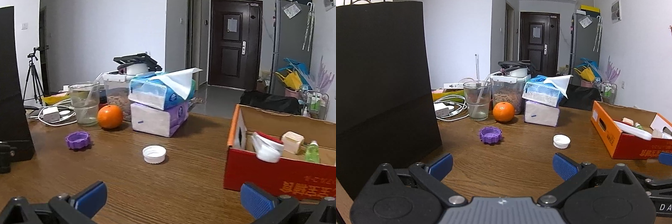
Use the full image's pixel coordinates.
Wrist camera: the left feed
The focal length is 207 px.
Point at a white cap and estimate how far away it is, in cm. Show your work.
Location: (154, 154)
Edge pixels: (142, 154), (166, 154)
Apparent size = 166 - 142 = 24 px
Physical size ≈ 4.1 cm
Depth = focal length × physical size / apparent size = 207 × 4.1 / 24 = 35.4 cm
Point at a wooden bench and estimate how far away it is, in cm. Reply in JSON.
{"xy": [173, 197], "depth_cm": 27.2}
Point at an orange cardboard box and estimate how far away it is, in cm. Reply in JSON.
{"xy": [298, 179], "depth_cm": 24.0}
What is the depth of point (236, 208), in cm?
25.1
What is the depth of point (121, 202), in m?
0.258
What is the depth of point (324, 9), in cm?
148.5
